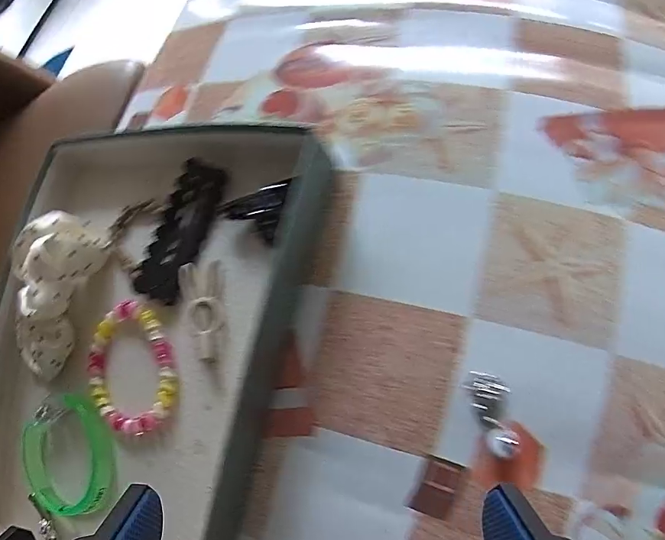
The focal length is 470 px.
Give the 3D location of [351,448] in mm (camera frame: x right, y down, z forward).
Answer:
(9, 78, 197)

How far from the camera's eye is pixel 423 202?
223mm

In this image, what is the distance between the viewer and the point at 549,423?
174 mm

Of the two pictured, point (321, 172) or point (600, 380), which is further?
point (321, 172)

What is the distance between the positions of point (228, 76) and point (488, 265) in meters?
0.21

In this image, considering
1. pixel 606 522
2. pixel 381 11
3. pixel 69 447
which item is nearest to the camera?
pixel 606 522

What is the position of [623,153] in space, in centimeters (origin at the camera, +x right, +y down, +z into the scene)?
(14.3, -6.5, 19.9)

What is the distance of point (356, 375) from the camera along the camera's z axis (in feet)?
0.68

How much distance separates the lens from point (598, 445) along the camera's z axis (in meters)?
0.16

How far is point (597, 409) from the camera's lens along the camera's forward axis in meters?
0.17

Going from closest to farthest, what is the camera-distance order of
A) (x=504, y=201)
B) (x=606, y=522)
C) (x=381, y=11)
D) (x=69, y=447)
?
1. (x=606, y=522)
2. (x=504, y=201)
3. (x=69, y=447)
4. (x=381, y=11)

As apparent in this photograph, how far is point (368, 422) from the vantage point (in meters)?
0.20

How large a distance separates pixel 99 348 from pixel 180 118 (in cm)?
15.9

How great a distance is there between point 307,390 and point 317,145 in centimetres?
11.5

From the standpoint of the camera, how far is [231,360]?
0.737 feet

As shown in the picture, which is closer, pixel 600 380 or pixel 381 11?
pixel 600 380

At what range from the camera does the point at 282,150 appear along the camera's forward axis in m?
0.24

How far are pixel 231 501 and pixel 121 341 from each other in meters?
0.12

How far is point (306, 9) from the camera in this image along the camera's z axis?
0.29 m

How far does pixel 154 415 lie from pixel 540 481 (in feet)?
0.62

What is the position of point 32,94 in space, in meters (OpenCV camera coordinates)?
(-0.478, -0.317, 0.622)

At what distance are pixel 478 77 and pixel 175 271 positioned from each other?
0.20 m

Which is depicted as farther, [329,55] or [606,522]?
[329,55]
